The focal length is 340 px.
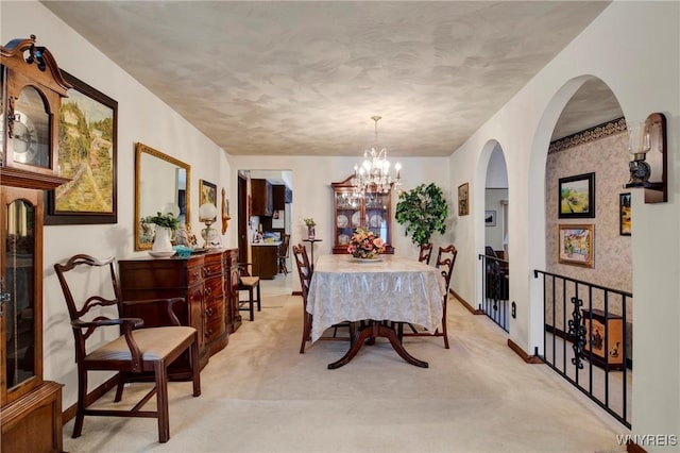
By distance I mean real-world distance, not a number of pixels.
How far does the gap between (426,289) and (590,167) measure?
252cm

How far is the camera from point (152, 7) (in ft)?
6.25

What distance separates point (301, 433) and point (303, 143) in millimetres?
3903

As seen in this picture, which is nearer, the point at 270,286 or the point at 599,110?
the point at 599,110

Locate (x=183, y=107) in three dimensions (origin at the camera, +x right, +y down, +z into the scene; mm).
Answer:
(-1625, -1229, 3568)

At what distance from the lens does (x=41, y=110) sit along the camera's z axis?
5.12ft

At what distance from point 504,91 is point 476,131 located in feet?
4.29

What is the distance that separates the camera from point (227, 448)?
73.6 inches

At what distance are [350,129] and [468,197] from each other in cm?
202

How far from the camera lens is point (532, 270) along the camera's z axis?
2.97 meters

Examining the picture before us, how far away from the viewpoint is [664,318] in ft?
5.30

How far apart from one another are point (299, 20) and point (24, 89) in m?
1.39

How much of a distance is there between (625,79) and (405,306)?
2101 millimetres

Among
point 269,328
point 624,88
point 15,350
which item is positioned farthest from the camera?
point 269,328

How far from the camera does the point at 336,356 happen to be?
3.20m

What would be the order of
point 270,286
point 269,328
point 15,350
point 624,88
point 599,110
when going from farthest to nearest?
1. point 270,286
2. point 269,328
3. point 599,110
4. point 624,88
5. point 15,350

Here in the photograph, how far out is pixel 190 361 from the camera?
2629 mm

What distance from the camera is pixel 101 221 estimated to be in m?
2.46

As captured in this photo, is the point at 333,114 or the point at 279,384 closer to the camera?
the point at 279,384

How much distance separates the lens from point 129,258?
2.74 m

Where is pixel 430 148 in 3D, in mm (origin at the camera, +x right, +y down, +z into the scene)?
(1424, -1224, 5395)

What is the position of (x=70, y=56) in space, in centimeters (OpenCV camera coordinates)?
(-169, -106, 216)

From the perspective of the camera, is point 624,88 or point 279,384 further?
point 279,384
